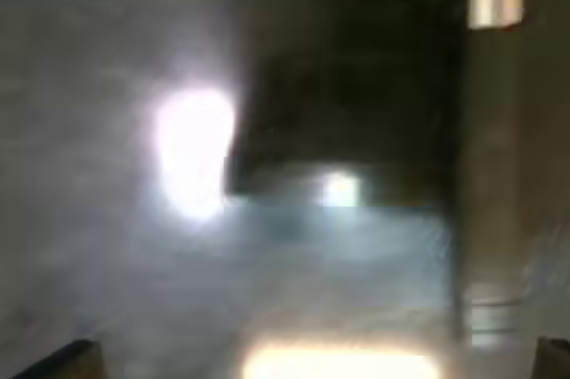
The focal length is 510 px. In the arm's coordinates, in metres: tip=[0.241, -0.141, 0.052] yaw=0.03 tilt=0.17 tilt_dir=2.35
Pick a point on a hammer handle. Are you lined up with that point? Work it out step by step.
Hammer handle: pixel (494, 142)
Where the gripper would land: (351, 204)
Gap right in the picture ≈ 0.045 m
Gap up in the picture ≈ 0.021 m
Picture right, in the arm's axes = (cos(yaw), sin(yaw)) = (cos(0.03), sin(0.03)) = (1.000, 0.030)
Picture up, in the arm's axes = (-sin(yaw), cos(yaw)) = (-0.030, 1.000)
Move = gap right × picture right + gap up × picture up = 0.045 × (1.000, 0.030) + 0.021 × (-0.030, 1.000) = (0.044, 0.022) m
Target = tip + move = (0.241, -0.141) + (0.044, 0.022) = (0.285, -0.119) m
Distance to move = √(0.044² + 0.022²) = 0.049 m
Lined up (within 0.02 m)? 0.049 ≥ 0.02, so no
